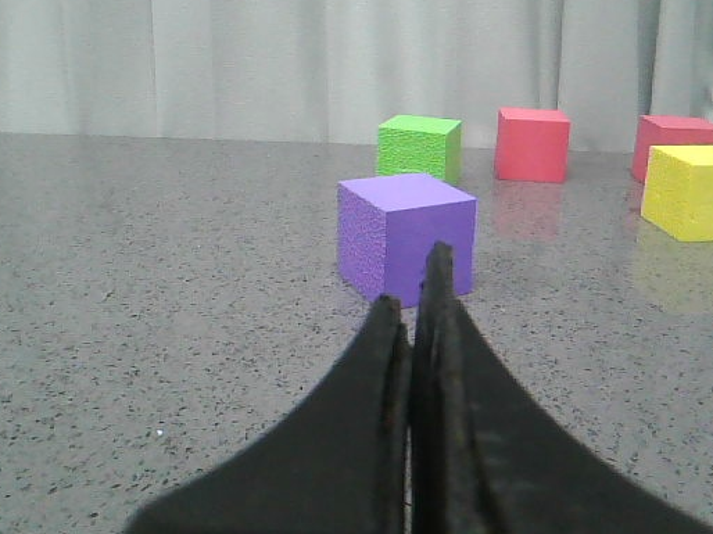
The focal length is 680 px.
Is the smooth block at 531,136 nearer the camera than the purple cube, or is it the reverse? The purple cube is nearer.
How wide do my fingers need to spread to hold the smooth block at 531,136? roughly 7 cm
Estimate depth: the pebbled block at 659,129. Estimated at 63 cm.
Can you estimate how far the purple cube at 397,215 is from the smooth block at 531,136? Roughly 30 cm.
